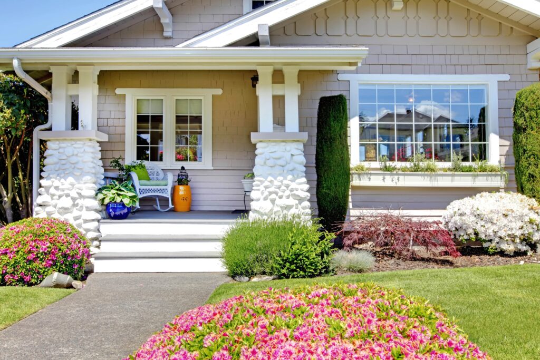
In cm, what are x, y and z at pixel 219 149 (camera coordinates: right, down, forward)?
(-89, -54, 774)

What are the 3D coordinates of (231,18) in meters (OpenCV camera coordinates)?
(-0.69, -2.89, 7.86)

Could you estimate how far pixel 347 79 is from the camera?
7.46 metres

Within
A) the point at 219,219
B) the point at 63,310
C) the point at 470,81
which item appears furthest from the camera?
the point at 470,81

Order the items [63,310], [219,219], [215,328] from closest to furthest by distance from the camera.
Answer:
[215,328]
[63,310]
[219,219]

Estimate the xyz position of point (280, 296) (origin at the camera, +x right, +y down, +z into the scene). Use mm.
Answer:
(55, 618, 2336)

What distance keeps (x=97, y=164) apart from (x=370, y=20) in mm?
4979

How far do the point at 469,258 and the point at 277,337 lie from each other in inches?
187

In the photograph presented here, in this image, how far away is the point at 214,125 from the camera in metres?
7.75

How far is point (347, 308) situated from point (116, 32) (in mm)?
7102

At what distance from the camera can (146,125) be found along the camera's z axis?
781 centimetres

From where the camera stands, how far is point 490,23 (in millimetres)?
7508

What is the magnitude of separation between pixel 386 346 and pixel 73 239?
4619mm

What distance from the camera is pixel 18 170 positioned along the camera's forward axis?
282 inches

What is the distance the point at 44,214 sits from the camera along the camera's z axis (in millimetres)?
6020

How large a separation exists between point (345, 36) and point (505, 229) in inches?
155

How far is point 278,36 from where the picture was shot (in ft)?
24.5

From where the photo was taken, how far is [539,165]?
247 inches

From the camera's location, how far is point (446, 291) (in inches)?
165

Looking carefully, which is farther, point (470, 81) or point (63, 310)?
point (470, 81)

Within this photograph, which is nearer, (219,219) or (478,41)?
(219,219)

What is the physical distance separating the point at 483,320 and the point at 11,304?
4.17 metres

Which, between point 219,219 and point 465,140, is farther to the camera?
point 465,140
